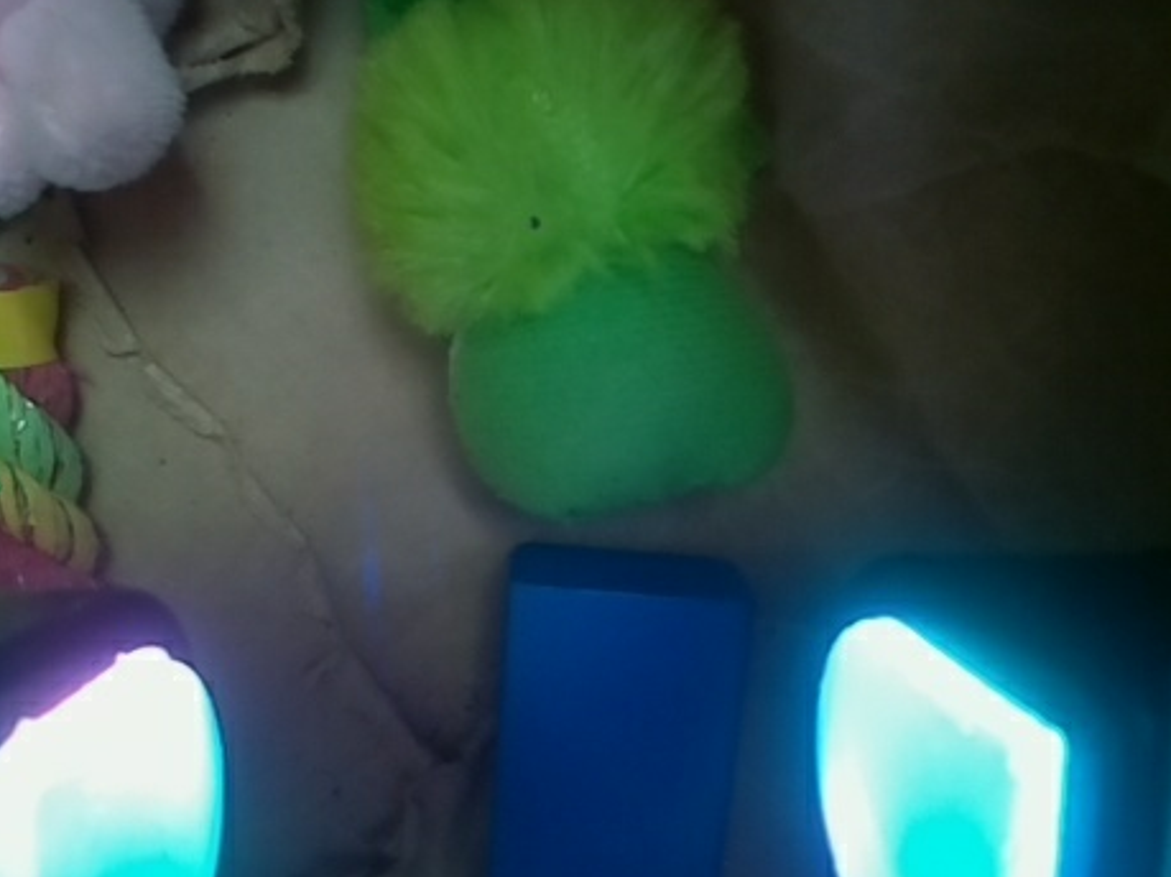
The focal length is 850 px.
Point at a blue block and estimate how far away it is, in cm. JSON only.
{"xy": [626, 646], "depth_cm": 10.6}
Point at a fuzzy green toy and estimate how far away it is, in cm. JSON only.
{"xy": [557, 141], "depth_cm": 9.2}
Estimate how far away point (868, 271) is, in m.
0.113
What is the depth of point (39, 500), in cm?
11.0
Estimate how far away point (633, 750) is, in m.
0.107
